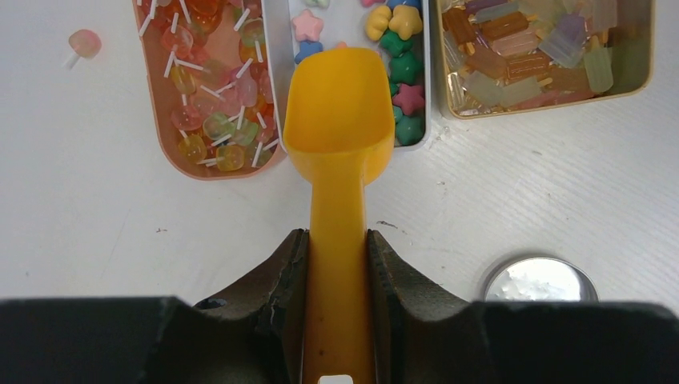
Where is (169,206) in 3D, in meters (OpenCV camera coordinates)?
(-0.164, 0.010, 0.324)

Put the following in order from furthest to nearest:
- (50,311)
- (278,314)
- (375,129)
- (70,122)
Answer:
(70,122)
(375,129)
(278,314)
(50,311)

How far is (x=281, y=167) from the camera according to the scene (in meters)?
0.299

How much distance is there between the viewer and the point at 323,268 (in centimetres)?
11.7

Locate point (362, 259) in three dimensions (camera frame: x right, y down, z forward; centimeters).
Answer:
(0.6, 2.2, 12.1)

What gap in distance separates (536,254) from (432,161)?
0.371 feet

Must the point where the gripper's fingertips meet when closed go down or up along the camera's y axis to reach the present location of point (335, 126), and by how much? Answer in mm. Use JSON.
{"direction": "up", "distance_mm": 49}

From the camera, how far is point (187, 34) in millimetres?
266

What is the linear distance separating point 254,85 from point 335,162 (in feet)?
0.497

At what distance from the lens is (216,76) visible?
278 millimetres

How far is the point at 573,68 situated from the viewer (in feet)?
0.765

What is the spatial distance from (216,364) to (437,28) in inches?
9.12

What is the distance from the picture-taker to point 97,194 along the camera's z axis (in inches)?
13.18

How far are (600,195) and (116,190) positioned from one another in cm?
41.9

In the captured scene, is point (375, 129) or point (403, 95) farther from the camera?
point (403, 95)

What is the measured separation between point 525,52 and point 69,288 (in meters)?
0.479

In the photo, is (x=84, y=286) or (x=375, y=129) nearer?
(x=375, y=129)

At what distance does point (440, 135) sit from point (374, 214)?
8.4 cm

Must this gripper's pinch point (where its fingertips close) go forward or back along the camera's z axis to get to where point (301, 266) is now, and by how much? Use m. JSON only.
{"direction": "back", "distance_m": 0.047}

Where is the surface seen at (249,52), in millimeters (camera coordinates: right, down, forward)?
(-67, -102, 245)

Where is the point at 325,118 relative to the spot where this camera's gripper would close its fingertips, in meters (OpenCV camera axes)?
(-0.007, -0.053, 0.005)

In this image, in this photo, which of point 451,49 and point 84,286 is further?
point 84,286

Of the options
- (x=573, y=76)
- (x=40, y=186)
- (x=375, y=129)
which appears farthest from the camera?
(x=40, y=186)

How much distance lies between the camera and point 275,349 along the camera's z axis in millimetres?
66

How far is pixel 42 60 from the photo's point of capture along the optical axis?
12.41 inches

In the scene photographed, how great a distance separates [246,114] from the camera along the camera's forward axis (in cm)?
27.1

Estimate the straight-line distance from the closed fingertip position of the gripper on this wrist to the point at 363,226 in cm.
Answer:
2.4
